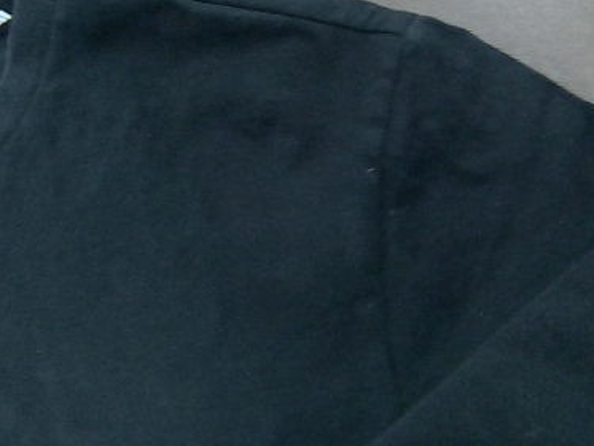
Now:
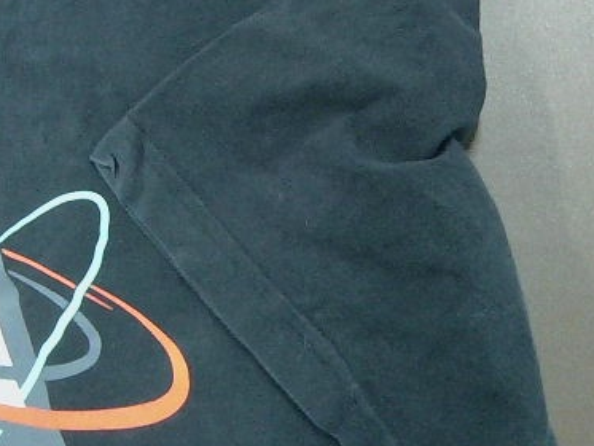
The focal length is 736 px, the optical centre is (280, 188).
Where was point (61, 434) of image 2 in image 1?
out of view
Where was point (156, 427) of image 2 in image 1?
out of view
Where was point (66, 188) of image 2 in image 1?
out of view
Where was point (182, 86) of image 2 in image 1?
[147, 384]
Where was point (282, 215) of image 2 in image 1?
out of view
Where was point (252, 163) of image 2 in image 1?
out of view
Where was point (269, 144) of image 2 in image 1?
out of view
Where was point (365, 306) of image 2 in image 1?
out of view
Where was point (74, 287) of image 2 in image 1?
out of view
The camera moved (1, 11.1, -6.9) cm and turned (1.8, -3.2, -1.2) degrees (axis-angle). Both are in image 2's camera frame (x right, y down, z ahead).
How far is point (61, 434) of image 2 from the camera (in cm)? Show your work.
In image 1: out of view, so can't triangulate
Depth ≈ 29.6 cm
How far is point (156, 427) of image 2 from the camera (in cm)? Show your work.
In image 1: out of view, so can't triangulate
Depth ≈ 28.5 cm
